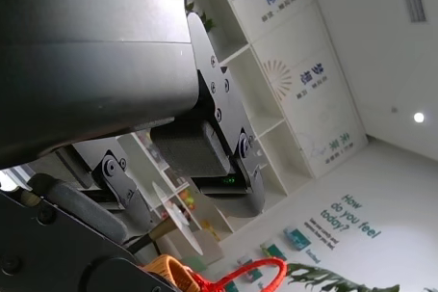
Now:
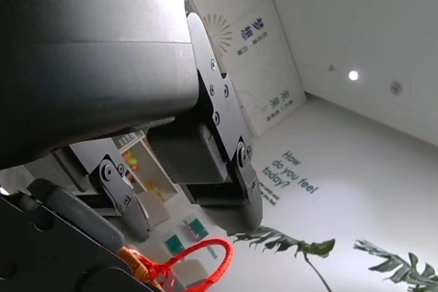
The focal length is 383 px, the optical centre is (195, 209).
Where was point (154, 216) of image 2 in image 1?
[208, 255]
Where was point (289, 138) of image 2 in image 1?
[349, 180]
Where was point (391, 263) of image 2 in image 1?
out of view
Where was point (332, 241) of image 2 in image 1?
[396, 287]
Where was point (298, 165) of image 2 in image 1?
[359, 208]
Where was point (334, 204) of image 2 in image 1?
[398, 250]
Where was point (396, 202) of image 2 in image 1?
out of view
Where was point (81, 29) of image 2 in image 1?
on the gripper
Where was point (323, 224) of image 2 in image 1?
[387, 270]
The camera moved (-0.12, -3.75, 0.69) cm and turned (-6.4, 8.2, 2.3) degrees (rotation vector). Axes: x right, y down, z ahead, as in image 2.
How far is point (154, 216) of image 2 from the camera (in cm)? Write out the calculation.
In image 1: (208, 255)
Lens distortion: small
Corrected for the turn = (208, 255) rotated by (6.4, -8.2, -2.3) degrees = (154, 213)
Parallax in y = 213 - 216 = -3 px, too small to triangulate
Depth by eye ≈ 371.8 cm
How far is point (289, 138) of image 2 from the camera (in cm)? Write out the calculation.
In image 1: (349, 180)
Lens distortion: small
Corrected for the turn = (349, 180) rotated by (6.4, -8.2, -2.3) degrees = (288, 134)
Parallax in y = 134 - 138 = -4 px, too small to triangulate
Depth by eye ≈ 398.9 cm
